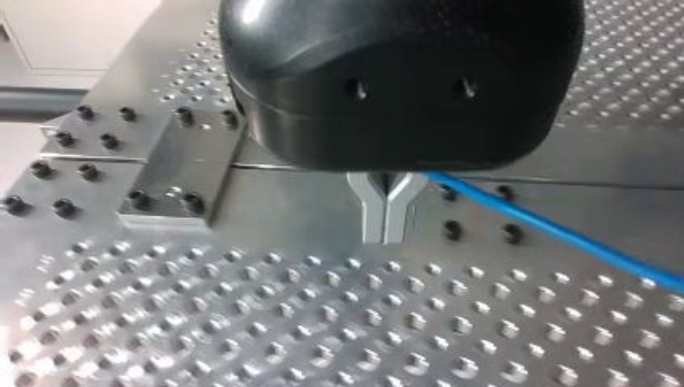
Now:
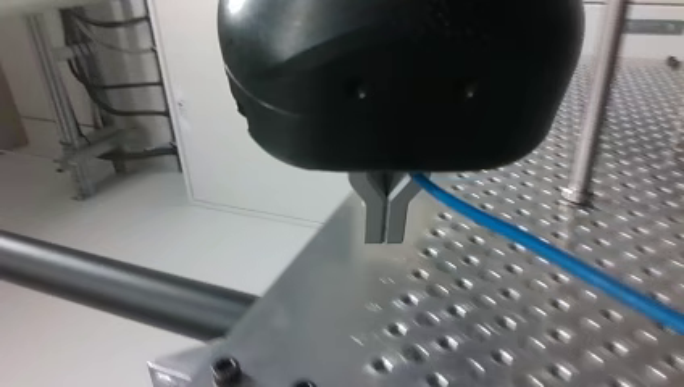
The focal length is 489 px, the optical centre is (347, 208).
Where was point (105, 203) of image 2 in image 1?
out of view
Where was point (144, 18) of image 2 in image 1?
out of view
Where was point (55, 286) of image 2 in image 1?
out of view
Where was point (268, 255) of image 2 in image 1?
hidden
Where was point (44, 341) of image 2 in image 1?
out of view
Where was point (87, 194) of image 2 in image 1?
out of view
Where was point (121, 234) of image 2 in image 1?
out of view
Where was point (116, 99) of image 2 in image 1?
out of view
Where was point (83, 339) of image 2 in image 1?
out of view
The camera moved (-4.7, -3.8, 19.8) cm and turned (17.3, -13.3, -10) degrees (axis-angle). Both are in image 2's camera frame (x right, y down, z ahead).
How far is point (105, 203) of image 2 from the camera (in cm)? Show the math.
In image 1: out of view, so can't triangulate
Depth: about 175.1 cm
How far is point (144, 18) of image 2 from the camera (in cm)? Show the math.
In image 1: out of view, so can't triangulate
Depth: about 170.7 cm
